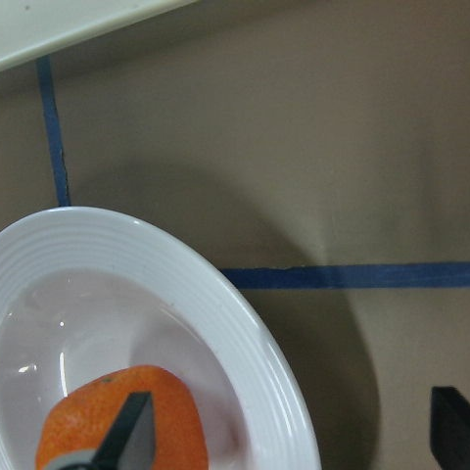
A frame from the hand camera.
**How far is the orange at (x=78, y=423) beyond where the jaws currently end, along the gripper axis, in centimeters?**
Around 1.9 cm to go.

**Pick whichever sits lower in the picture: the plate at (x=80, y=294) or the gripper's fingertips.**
In the picture, the gripper's fingertips appear lower than the plate at (x=80, y=294).

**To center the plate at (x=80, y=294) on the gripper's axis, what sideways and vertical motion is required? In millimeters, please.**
Move the gripper 100 mm to the left and 20 mm up.

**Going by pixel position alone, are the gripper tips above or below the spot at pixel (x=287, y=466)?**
In the image, the gripper tips are above the spot at pixel (x=287, y=466).

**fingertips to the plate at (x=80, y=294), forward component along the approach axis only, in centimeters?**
7.1 cm.

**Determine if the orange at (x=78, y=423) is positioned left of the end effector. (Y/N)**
Y

